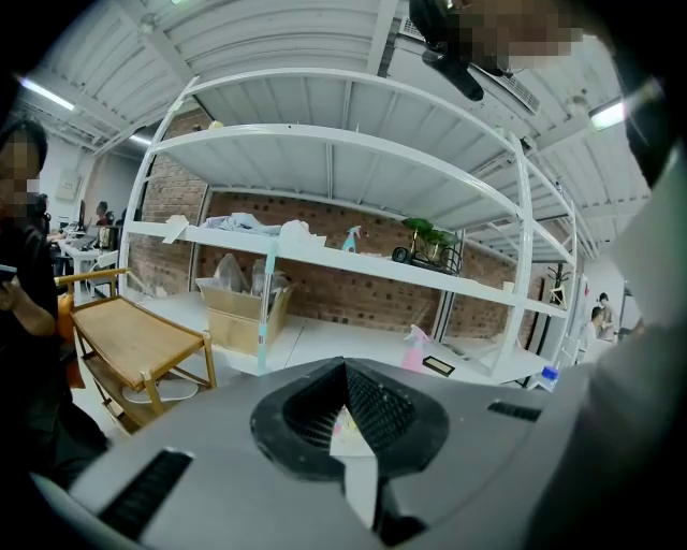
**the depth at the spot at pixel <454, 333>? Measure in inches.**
49.2 inches.

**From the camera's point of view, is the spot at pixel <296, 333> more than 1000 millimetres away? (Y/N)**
N.

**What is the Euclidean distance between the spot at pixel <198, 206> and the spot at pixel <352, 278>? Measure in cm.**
139.2 centimetres.

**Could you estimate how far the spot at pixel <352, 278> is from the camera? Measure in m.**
1.160 metres.

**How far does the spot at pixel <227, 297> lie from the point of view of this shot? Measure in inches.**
17.8 inches.

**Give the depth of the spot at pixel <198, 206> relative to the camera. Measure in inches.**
39.7 inches.

